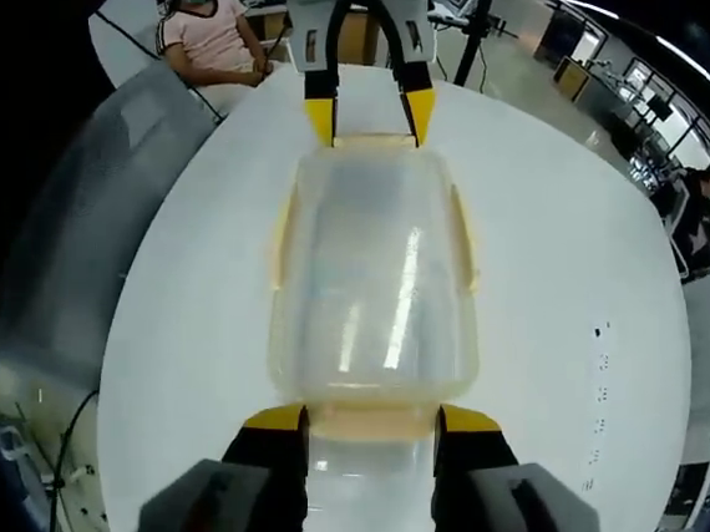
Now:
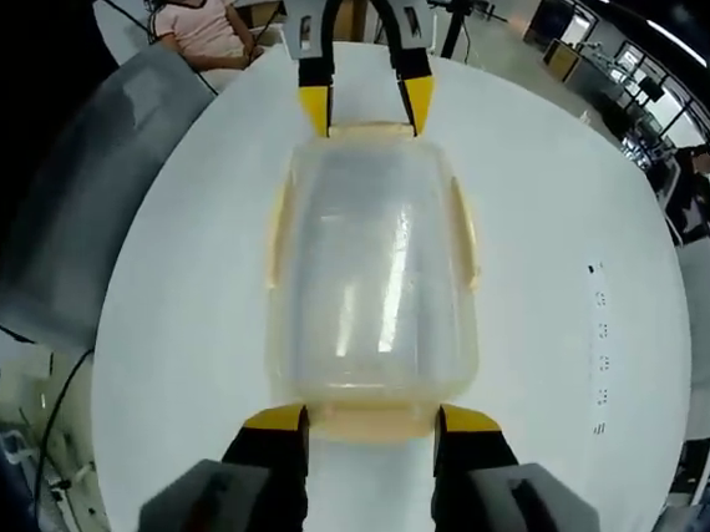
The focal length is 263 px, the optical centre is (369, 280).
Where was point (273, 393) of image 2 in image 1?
hidden
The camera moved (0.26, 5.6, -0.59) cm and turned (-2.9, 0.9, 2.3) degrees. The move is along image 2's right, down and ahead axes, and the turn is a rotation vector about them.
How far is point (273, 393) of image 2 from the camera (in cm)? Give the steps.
In image 1: hidden, so can't triangulate
Estimated depth ≈ 18.2 cm
